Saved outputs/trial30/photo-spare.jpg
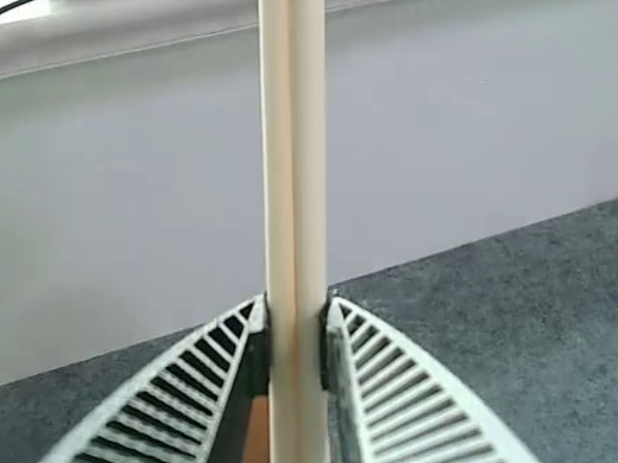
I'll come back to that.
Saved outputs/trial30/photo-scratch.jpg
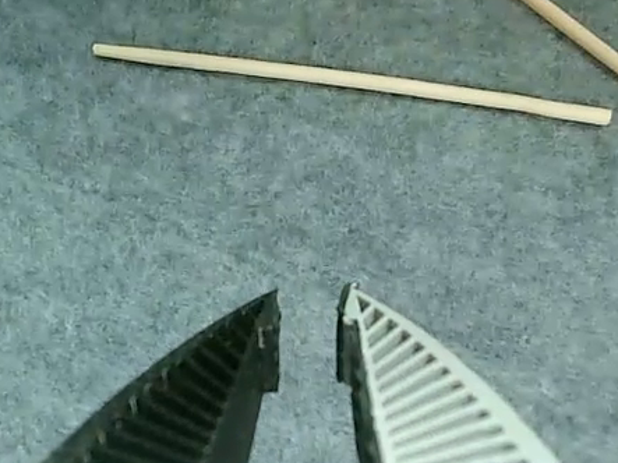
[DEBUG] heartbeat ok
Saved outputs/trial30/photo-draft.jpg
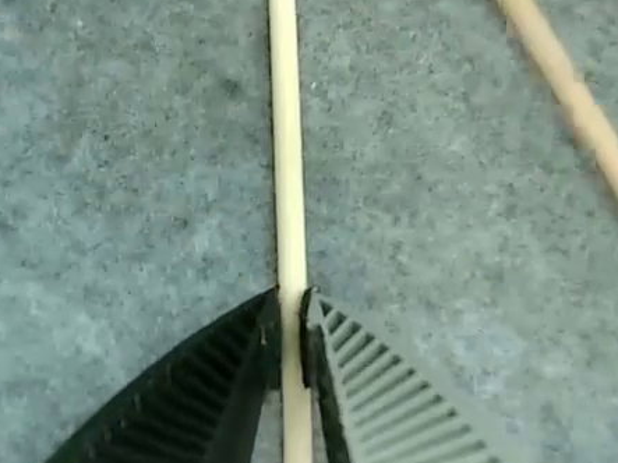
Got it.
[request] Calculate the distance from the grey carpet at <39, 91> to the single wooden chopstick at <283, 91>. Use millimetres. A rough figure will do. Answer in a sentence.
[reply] The distance from the grey carpet at <39, 91> to the single wooden chopstick at <283, 91> is 49 millimeters.
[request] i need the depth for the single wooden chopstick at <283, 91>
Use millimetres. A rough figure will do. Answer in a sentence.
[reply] The z-distance from the camera to the single wooden chopstick at <283, 91> is 128 millimeters.
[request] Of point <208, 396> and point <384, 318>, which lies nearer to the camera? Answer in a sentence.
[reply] Depth-wise, of point <208, 396> and point <384, 318>, the nearer is point <208, 396>.
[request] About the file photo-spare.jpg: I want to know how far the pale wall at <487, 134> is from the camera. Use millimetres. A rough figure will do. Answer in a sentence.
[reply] From where the picture was taken, the pale wall at <487, 134> is about 457 millimeters away.
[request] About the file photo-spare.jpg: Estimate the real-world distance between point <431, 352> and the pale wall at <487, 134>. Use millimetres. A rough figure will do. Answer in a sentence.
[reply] The distance of point <431, 352> from the pale wall at <487, 134> is about 162 millimeters.
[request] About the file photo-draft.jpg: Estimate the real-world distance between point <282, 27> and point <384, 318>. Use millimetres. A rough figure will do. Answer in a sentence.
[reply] Point <282, 27> and point <384, 318> sit about 63 millimeters from each other.
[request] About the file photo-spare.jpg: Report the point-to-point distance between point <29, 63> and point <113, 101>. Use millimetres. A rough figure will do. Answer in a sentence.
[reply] The distance separating point <29, 63> and point <113, 101> is roughly 53 millimeters.
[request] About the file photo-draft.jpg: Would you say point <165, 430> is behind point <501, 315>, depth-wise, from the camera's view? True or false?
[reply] False.
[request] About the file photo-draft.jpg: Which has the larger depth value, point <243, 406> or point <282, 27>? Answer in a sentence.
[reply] Between point <243, 406> and point <282, 27>, the object deeper in the scene is point <282, 27>.
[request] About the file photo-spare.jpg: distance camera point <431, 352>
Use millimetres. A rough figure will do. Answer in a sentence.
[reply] Measured from the camera, point <431, 352> is 456 millimeters away.
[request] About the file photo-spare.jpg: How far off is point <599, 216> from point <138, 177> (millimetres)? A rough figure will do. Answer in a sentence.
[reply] Measured point to point, point <138, 177> and point <599, 216> are 394 millimeters apart.
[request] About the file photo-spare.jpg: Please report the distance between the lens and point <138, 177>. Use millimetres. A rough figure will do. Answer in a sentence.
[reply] The z-distance from the camera to point <138, 177> is 379 millimeters.
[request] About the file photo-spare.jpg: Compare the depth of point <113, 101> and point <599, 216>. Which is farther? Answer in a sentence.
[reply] Between point <599, 216> and point <113, 101>, the one that lies farther from the camera is point <599, 216>.
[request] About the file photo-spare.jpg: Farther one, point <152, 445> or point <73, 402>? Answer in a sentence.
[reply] Between point <73, 402> and point <152, 445>, the one that lies farther from the camera is point <73, 402>.
